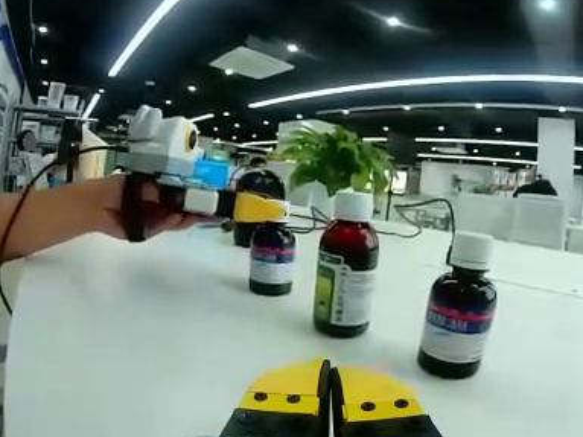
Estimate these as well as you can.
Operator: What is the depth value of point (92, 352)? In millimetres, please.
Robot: I'd say 179 millimetres.
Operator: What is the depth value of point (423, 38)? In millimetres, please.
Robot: I'd say 2958 millimetres.
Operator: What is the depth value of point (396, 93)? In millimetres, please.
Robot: I'd say 4501 millimetres.
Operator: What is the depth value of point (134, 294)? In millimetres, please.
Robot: I'd say 292 millimetres.
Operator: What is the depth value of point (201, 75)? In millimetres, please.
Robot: I'd say 4861 millimetres.
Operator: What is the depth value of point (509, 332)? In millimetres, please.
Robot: I'd say 241 millimetres.
